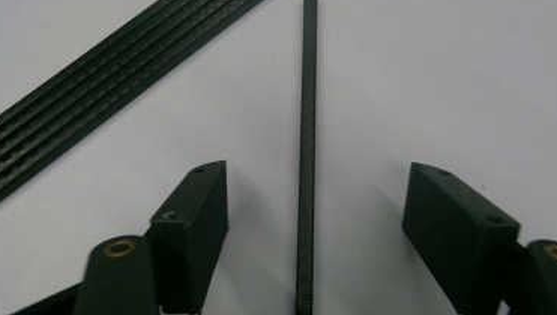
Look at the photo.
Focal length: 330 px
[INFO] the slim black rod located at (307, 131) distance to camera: 12.1 centimetres
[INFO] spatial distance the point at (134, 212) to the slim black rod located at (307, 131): 6.6 centimetres
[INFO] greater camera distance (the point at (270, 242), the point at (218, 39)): the point at (218, 39)
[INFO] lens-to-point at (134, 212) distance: 11.1 centimetres
